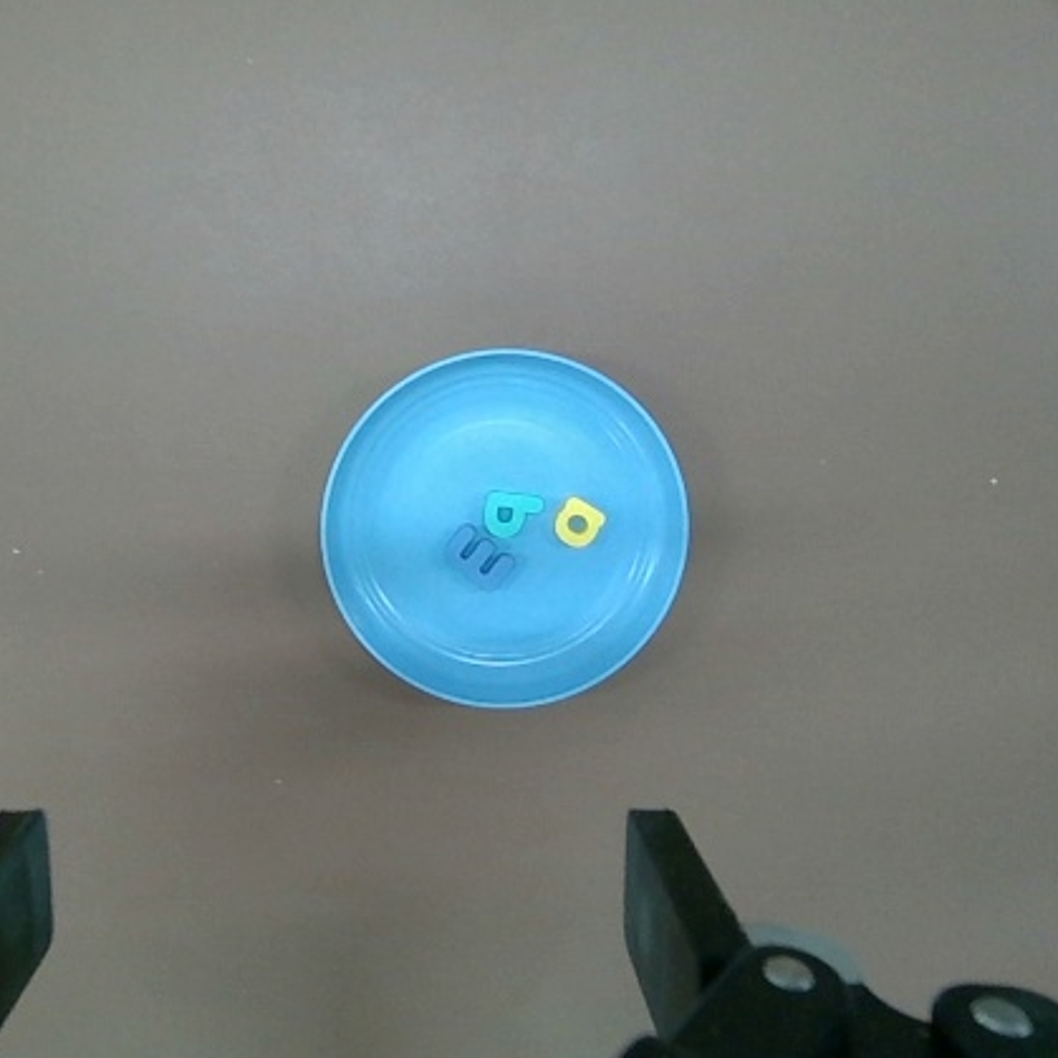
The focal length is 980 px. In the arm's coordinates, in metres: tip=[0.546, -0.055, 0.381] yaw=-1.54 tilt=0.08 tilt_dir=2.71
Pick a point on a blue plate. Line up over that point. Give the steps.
Blue plate: at (503, 513)
Going straight down, the gripper lands at: (408, 464)
Error right in the picture ≈ 0.053 m
Error up in the picture ≈ -0.029 m
Picture right, in the arm's axes = (cos(yaw), sin(yaw)) = (cos(-1.54), sin(-1.54)) = (0.031, -1.000)
Picture up, in the arm's axes = (-sin(yaw), cos(yaw)) = (1.000, 0.031)
Move = error right × picture right + error up × picture up = 0.053 × (0.031, -1.000) + (-0.029) × (1.000, 0.031) = (-0.027, -0.054) m
New position = tip + move = (0.546, -0.055) + (-0.027, -0.054) = (0.519, -0.109) m
Distance to move = √((-0.027)² + (-0.054)²) = 0.060 m
Already lined up (within 0.02 m)? 0.060 ≥ 0.02, so no
